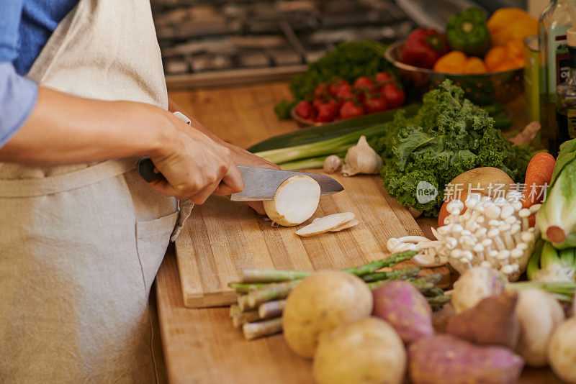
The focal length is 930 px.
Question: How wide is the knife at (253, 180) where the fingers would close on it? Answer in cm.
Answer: 4.6 cm

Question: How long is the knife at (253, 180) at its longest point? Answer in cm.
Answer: 28.4 cm

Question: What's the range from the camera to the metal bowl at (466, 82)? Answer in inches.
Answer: 62.7 in

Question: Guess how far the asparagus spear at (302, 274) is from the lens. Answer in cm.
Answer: 113.6 cm

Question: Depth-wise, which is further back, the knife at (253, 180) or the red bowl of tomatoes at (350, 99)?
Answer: the red bowl of tomatoes

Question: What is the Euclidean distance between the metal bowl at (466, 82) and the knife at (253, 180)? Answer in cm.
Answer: 50.2 cm

